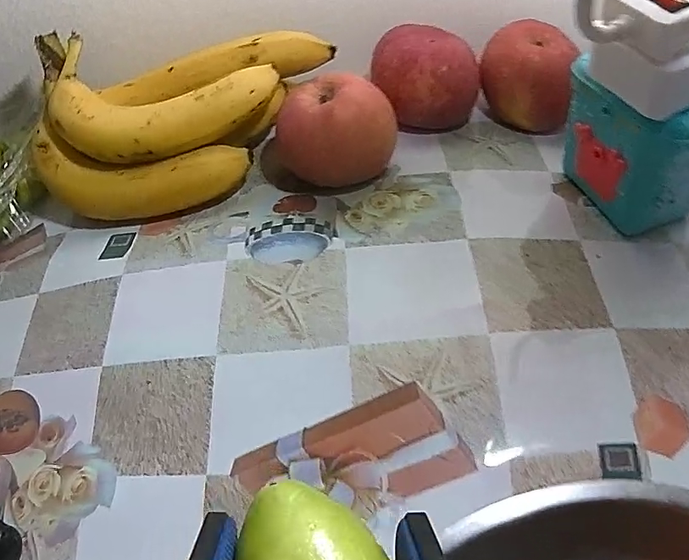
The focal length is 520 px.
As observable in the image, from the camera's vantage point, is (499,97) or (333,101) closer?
(333,101)

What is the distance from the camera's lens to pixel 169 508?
0.684 ft

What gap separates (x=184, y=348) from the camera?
0.260 m

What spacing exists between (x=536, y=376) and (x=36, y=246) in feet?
1.125

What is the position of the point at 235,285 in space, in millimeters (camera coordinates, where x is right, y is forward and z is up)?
(-60, 282, -2)

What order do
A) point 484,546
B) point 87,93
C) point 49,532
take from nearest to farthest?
point 484,546 → point 49,532 → point 87,93

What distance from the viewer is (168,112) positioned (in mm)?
298

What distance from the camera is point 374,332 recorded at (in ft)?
0.832

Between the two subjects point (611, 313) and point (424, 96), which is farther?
point (424, 96)

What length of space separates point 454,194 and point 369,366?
128mm

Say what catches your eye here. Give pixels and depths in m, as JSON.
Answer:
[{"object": "teal plastic box", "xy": [645, 169], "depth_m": 0.241}, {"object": "white plug adapter", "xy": [683, 41], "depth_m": 0.181}]

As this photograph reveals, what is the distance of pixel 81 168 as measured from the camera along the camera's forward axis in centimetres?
32.3

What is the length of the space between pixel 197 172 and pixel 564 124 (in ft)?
0.828

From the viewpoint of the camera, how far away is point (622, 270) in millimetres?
262

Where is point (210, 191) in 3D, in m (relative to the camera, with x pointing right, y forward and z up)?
(-0.083, 0.319, 0.058)

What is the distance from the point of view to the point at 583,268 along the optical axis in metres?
0.265

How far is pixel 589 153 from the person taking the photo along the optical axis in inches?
10.88

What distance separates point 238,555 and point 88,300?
23.8 centimetres
